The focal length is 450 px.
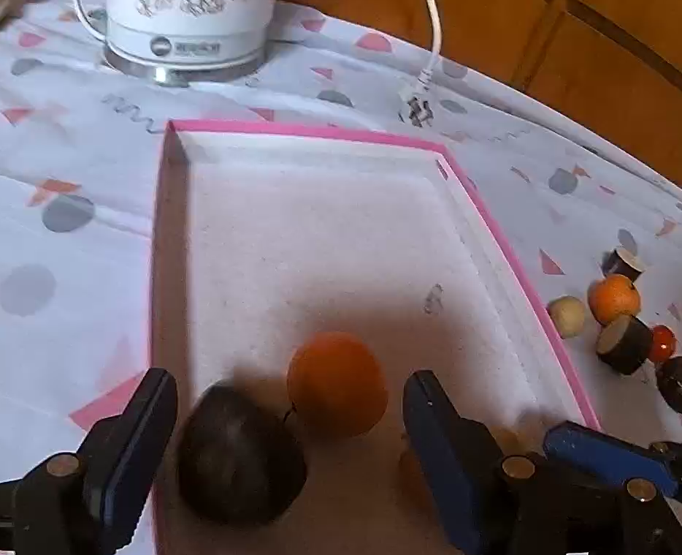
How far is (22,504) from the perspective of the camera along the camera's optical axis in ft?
0.183

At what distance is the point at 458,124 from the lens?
0.409m

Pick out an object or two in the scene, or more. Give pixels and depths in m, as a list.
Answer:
- shallow pink-rimmed white tray [317, 247]: 0.241 m
- smooth orange [336, 384]: 0.150 m

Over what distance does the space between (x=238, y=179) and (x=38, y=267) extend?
5.00 inches

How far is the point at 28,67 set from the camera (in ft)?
0.933

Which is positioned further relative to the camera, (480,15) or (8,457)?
(480,15)

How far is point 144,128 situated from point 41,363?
0.591 feet

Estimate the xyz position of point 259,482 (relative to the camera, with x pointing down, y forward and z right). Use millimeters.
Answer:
(62, 124, -23)

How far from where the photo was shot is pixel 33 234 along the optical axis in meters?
0.194

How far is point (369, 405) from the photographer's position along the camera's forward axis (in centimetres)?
15.4

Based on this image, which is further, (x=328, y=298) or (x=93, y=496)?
(x=328, y=298)

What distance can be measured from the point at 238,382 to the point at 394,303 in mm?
92

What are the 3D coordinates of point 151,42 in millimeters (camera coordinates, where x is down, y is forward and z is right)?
(-184, 294, -145)

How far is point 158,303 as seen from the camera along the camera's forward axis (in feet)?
0.607

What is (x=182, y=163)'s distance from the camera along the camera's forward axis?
254 mm

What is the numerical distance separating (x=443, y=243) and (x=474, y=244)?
0.069 feet

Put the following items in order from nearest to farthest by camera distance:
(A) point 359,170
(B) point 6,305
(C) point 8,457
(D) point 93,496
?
(D) point 93,496 < (C) point 8,457 < (B) point 6,305 < (A) point 359,170

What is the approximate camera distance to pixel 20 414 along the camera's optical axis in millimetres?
139
